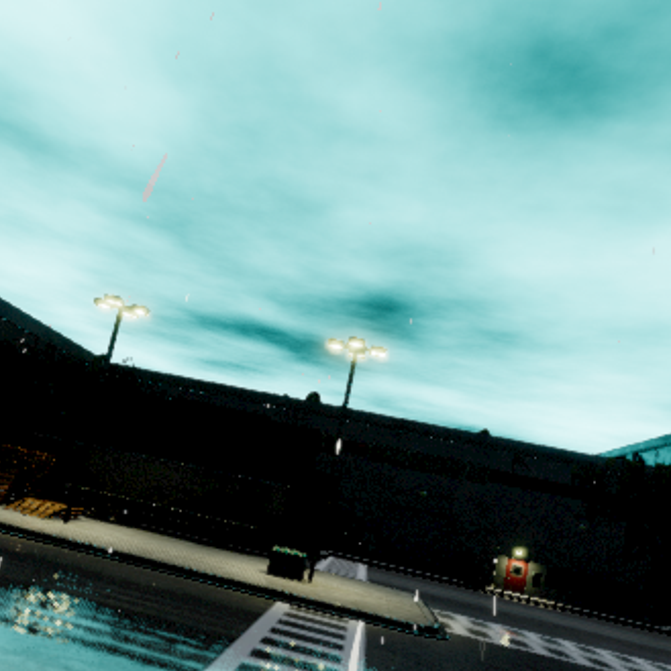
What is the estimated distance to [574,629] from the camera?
110 ft

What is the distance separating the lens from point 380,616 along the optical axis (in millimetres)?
20536

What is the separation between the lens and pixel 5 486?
27440 millimetres

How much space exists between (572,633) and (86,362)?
123 ft

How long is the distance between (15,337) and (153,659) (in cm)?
3385

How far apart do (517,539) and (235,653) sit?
39270 mm

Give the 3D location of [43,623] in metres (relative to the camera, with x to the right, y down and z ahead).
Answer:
(-5.58, 5.50, 11.47)

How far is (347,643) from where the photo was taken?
642 inches

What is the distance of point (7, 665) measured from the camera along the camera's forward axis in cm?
879

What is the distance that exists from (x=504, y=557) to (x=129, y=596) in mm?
37500

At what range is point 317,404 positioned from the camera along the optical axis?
5100 centimetres

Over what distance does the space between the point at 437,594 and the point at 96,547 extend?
2081cm

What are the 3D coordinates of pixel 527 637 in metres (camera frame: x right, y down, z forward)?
(7.52, 12.16, 25.89)

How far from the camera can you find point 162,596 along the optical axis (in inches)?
658

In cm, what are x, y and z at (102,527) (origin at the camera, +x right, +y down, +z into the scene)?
(-1076, 888, 2834)

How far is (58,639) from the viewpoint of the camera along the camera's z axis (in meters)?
10.7

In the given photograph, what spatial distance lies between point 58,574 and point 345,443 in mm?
34863

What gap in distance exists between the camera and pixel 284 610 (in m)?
19.0
